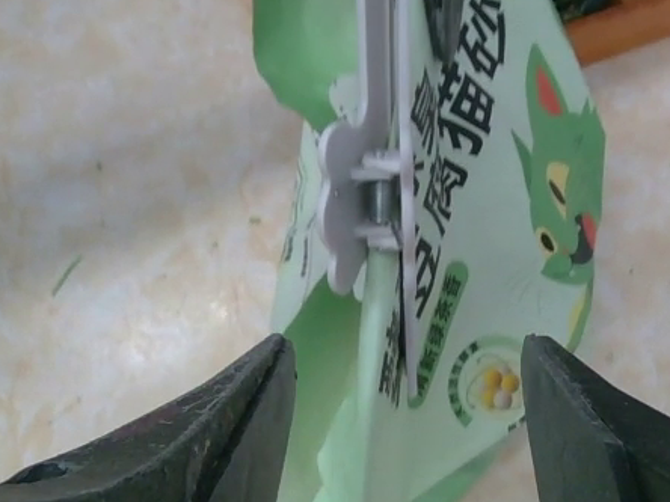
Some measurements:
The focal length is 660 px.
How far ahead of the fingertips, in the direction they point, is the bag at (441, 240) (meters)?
0.077m more.
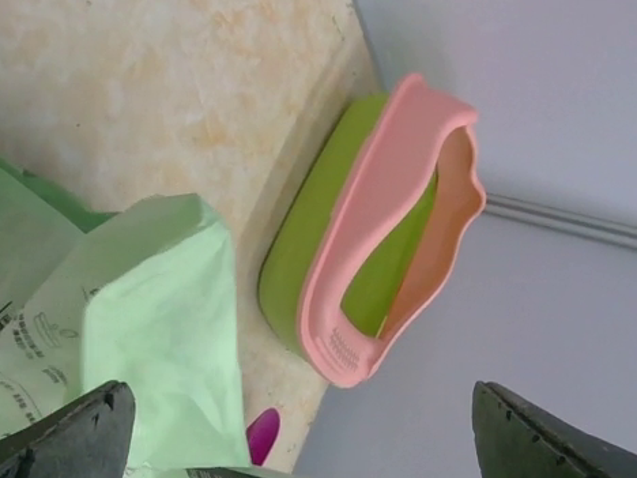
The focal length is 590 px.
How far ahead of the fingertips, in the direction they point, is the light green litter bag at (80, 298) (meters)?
0.061m more.
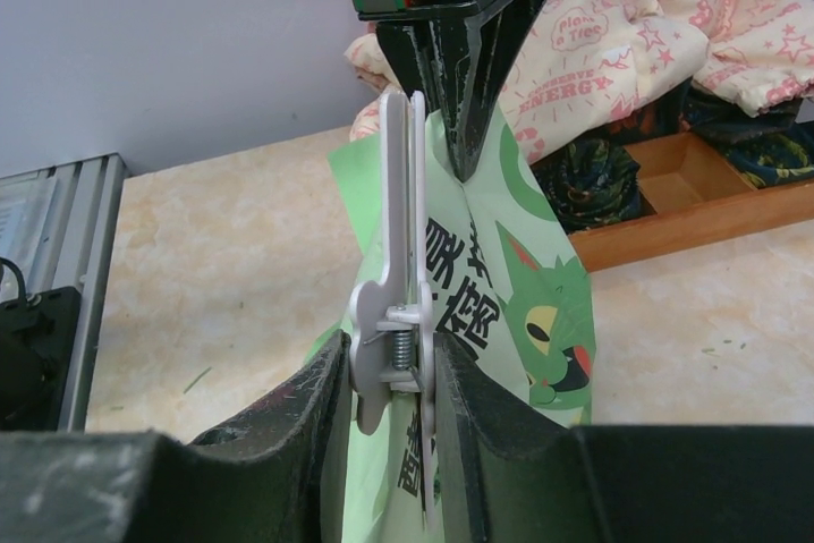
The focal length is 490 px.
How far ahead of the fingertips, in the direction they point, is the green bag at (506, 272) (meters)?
0.079m more.
